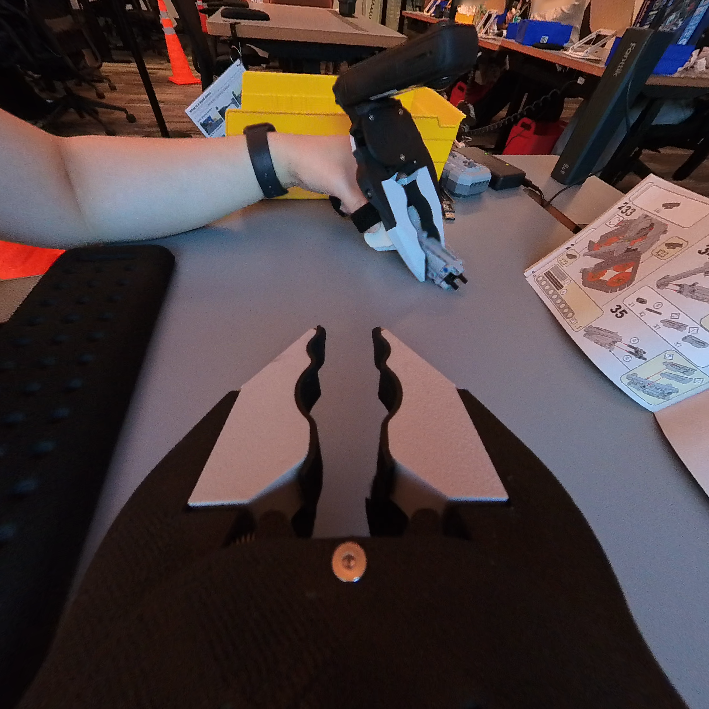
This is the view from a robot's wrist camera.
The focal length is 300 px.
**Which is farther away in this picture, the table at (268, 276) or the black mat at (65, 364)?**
The table.

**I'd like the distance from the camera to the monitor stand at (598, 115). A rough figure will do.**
44 cm.

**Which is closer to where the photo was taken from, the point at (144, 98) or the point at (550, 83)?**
The point at (550, 83).

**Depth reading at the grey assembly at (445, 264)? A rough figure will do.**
29 cm.

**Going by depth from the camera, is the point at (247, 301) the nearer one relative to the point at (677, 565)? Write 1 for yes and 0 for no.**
0

